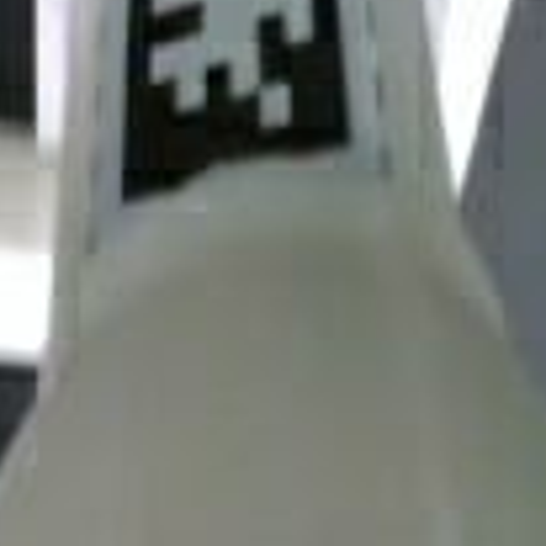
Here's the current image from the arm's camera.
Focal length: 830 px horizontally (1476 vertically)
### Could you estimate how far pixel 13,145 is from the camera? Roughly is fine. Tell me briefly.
Pixel 13,145 is at a depth of 9 in.

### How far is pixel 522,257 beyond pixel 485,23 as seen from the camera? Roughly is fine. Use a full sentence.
From the camera, pixel 522,257 is more distant than pixel 485,23 by 3 in.

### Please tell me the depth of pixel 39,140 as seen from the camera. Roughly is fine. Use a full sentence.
In this image, the depth of pixel 39,140 is roughly 9 in.

